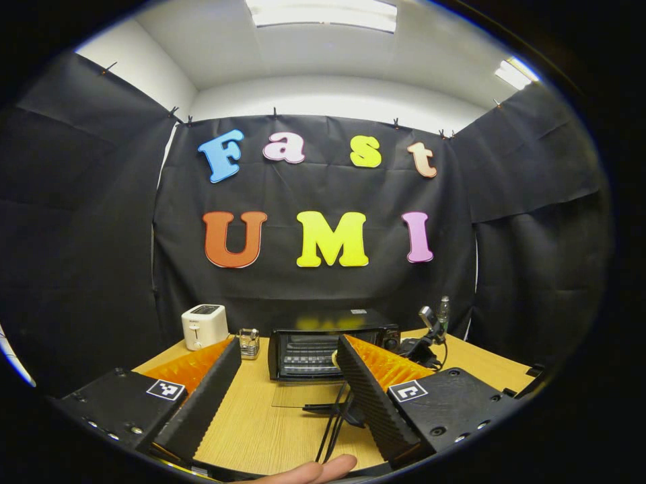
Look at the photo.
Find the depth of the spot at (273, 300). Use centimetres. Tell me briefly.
The spot at (273, 300) sits about 88.5 cm away.

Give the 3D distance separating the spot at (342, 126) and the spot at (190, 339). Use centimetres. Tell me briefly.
139.1 cm

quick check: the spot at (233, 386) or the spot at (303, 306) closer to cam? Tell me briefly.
The nearer one is the spot at (233, 386).

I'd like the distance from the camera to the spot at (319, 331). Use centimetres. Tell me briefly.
45.2 cm, roughly.

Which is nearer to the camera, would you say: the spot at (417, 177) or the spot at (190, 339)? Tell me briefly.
It's the spot at (190, 339).

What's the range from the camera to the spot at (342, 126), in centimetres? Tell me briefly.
About 110.5 cm from the camera.

